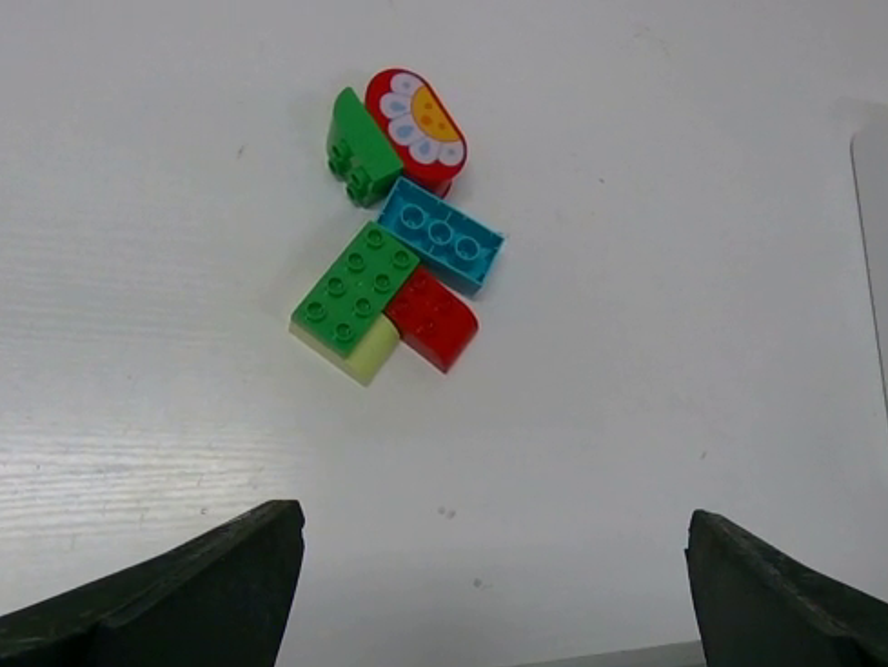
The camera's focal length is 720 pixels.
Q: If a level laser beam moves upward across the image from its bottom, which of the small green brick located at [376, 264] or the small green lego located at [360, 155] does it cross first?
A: The small green brick
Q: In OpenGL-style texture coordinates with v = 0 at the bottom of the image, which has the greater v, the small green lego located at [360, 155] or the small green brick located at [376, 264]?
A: The small green lego
